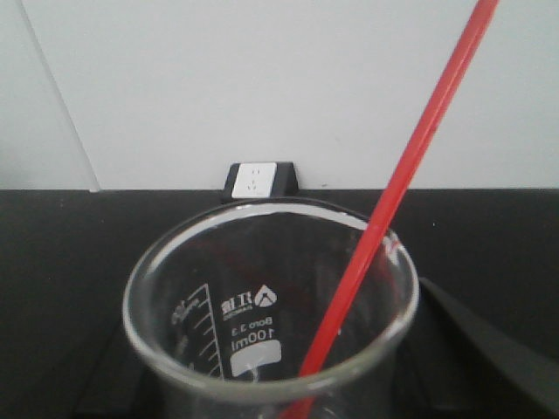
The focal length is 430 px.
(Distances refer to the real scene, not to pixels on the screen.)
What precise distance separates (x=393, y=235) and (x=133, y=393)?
7.1cm

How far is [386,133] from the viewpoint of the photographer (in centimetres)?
80.4

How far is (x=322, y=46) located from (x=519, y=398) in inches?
29.84

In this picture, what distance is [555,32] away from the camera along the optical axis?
25.16 inches

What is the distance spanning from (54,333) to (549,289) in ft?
2.285

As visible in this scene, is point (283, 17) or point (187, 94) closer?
point (283, 17)

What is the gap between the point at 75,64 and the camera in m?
0.968

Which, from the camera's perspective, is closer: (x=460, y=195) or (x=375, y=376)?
(x=375, y=376)

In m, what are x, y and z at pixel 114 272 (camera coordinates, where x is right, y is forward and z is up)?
(-0.292, 0.770, -0.138)

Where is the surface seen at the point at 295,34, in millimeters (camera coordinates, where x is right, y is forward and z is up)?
(29, 770, 286)

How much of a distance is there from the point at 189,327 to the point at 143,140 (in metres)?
0.951

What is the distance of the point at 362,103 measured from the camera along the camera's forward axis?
79.1 cm

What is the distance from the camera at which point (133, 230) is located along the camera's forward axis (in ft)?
2.946

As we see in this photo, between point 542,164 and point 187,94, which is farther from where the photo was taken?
point 187,94

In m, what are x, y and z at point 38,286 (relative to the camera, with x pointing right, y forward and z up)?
(-0.429, 0.776, -0.164)

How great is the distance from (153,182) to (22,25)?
1.460 feet

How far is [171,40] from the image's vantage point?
2.817ft

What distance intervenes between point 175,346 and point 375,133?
2.450ft

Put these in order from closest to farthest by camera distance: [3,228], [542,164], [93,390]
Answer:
[93,390], [542,164], [3,228]

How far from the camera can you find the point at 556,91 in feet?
2.225

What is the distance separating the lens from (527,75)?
0.680 meters

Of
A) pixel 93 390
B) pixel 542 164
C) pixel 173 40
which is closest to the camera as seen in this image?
pixel 93 390

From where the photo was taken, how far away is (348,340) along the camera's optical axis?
0.118 m
